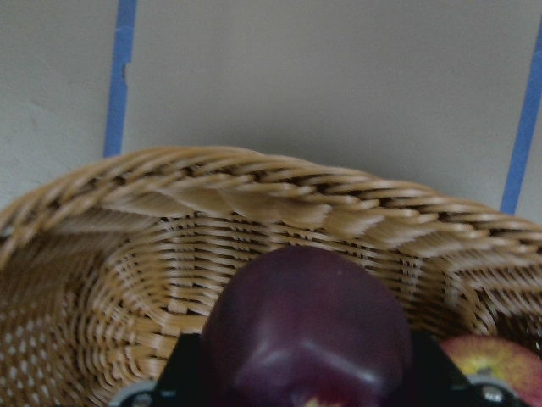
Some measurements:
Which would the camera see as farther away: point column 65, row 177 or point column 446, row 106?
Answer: point column 446, row 106
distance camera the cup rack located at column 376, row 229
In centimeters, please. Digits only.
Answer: Not in the image.
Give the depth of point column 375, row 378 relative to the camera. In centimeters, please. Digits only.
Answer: 11.3
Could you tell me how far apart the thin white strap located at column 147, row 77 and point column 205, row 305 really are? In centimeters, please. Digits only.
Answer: Not in the image.
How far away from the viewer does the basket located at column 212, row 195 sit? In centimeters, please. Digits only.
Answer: 17.9
